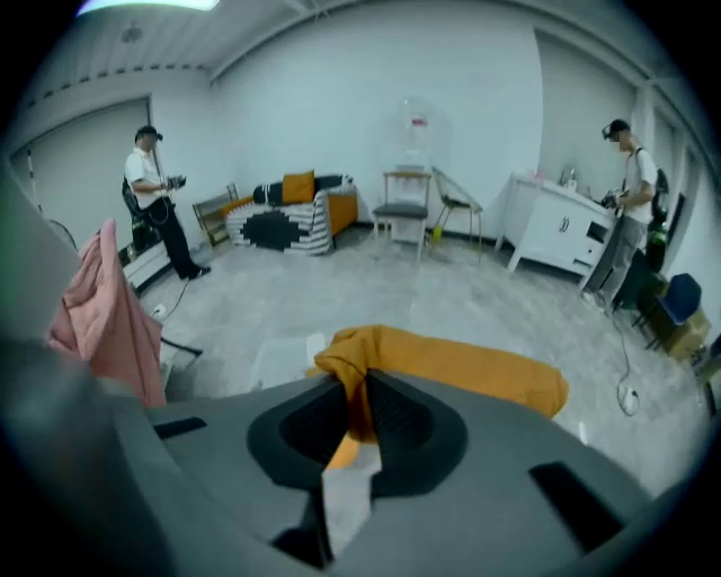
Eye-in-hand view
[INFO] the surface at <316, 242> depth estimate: 1.44 m
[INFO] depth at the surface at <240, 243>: 1.93 m
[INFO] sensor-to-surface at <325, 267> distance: 1.34 m
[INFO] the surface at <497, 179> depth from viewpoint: 1.15 m
